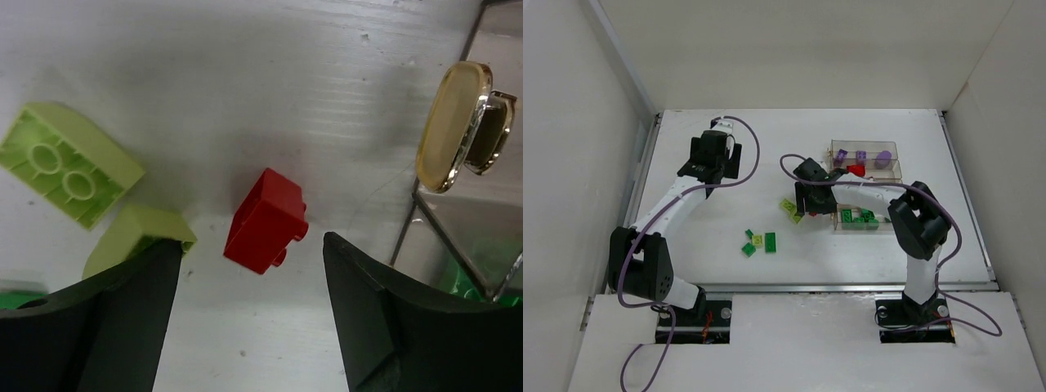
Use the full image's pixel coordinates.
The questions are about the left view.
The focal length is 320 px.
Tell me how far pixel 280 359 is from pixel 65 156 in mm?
170

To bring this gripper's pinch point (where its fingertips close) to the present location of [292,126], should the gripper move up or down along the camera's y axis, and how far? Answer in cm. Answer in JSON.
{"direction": "up", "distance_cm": 4.9}

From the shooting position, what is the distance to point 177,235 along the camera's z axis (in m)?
0.142

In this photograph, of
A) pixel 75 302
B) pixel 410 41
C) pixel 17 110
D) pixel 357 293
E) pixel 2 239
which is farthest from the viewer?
pixel 2 239

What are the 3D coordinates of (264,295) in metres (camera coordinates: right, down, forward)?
(0.001, 0.055, 0.182)

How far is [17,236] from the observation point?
17.3 centimetres

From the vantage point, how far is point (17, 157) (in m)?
0.129

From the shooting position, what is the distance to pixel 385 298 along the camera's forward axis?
2.98 inches

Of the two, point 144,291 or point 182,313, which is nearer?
point 144,291

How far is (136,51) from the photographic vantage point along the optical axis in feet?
0.413

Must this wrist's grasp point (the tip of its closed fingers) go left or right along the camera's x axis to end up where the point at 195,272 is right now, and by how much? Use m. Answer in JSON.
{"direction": "left", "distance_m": 0.032}

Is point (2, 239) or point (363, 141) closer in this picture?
point (363, 141)

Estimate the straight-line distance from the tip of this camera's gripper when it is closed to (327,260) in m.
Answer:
0.035

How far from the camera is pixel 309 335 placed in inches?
7.64

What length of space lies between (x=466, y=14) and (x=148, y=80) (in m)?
0.122

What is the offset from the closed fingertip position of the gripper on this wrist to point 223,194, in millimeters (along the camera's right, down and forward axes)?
(-14, -21, 4)

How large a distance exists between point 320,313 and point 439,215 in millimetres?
84

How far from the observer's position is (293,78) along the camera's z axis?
12.7 cm

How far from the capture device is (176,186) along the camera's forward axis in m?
0.153

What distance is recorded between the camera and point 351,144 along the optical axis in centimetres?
13.8

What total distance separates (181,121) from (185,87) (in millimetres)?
14

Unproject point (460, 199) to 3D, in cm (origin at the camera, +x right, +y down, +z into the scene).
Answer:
(9.0, 0.1, 14.6)

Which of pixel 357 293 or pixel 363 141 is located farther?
pixel 363 141

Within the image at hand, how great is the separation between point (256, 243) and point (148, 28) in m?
0.093

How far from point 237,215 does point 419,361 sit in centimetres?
10.0

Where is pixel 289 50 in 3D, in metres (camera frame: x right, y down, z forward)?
(0.010, -0.057, 0.123)

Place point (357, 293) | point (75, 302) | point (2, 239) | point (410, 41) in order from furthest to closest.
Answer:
1. point (2, 239)
2. point (410, 41)
3. point (357, 293)
4. point (75, 302)
